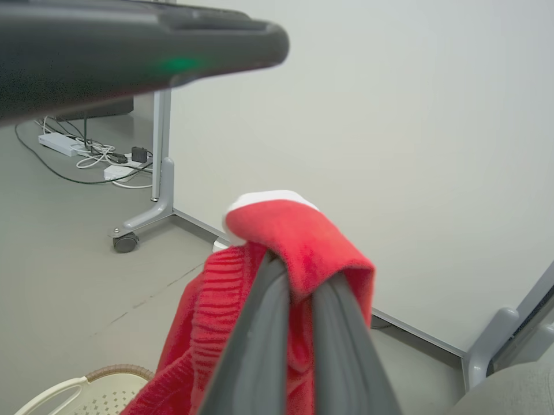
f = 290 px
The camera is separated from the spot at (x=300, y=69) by 0.60 metres.
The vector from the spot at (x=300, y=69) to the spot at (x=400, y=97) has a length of 0.22 metres.
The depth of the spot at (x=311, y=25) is 0.56 metres.
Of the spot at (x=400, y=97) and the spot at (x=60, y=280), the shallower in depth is the spot at (x=400, y=97).
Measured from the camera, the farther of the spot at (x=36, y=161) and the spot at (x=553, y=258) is the spot at (x=36, y=161).
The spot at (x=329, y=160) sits 0.63 metres from the camera.
